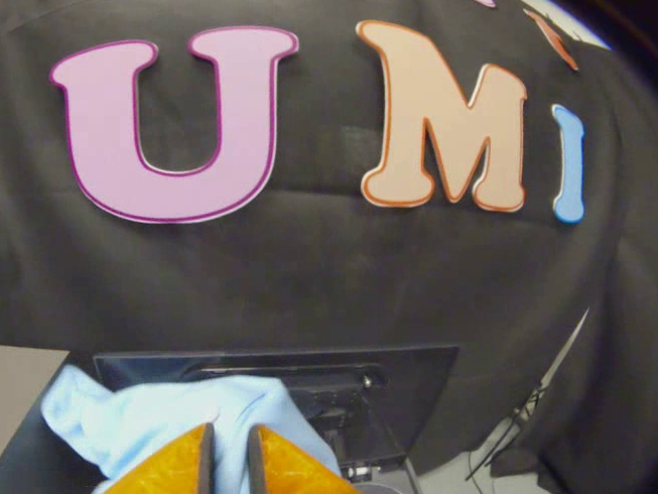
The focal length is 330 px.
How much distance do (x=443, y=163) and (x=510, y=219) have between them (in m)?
0.189

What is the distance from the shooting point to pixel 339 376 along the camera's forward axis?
0.972 feet

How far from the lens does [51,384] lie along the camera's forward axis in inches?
6.70

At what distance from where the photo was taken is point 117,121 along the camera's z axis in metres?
0.327

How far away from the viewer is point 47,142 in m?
0.310

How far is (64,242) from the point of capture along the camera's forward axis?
0.363 metres

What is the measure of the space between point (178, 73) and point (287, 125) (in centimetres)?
15.7

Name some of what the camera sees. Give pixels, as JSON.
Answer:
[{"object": "light blue cloth", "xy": [153, 416]}, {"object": "dark washing machine", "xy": [395, 386]}]

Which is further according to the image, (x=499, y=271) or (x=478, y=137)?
(x=499, y=271)

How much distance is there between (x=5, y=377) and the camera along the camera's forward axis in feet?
0.505

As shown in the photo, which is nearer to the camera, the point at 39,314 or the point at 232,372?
the point at 232,372

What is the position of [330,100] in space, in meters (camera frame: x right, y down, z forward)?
(0.013, -0.211, 0.379)

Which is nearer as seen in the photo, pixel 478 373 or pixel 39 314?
pixel 39 314

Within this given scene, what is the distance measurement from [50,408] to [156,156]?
0.343 metres

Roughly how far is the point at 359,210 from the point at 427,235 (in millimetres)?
118

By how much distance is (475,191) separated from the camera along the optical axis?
1.532 ft

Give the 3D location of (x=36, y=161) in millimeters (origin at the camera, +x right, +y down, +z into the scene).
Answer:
(-383, -163, 312)

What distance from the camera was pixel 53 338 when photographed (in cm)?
39.9
